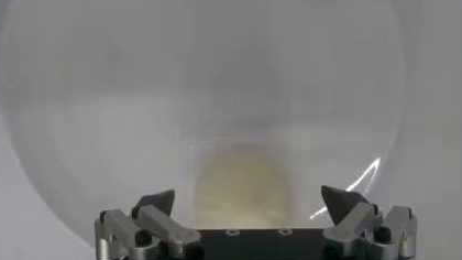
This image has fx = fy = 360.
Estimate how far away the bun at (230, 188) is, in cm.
31.5
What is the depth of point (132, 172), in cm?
29.3
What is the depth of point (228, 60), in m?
0.30
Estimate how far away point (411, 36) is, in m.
0.33
